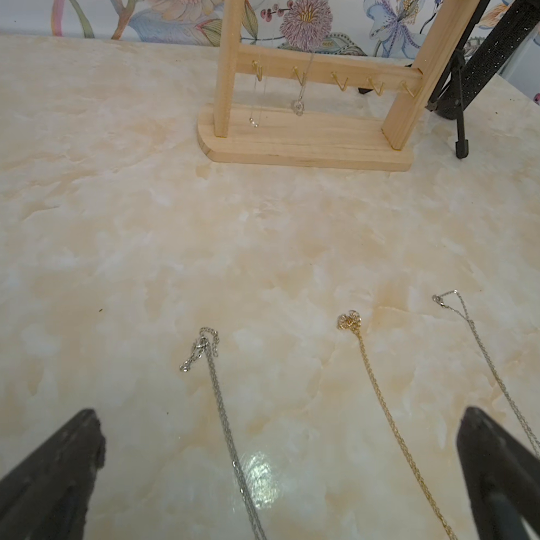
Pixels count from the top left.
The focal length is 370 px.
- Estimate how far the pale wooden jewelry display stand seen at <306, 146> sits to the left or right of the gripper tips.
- right: 0.027 m
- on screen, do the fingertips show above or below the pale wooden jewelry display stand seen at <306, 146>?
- below
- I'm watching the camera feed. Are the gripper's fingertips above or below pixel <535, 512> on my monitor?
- above
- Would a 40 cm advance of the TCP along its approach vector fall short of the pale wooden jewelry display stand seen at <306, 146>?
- nope
